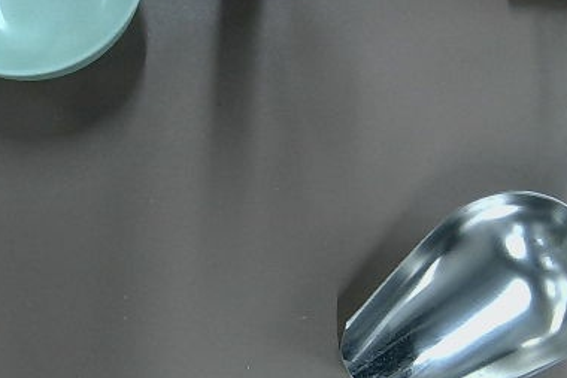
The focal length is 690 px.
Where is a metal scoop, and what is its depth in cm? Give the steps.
Location: (502, 293)
Edge pixels: (483, 198), (559, 361)
Apparent size = sqrt((559 - 483)**2 + (361 - 198)**2) = 180 px
Actual size ~ 9.6 cm
Depth = focal length * actual size / apparent size = 690 * 9.6 / 180 = 36.8 cm
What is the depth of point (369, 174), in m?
0.41
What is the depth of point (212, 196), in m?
0.41
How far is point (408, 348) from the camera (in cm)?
38.7
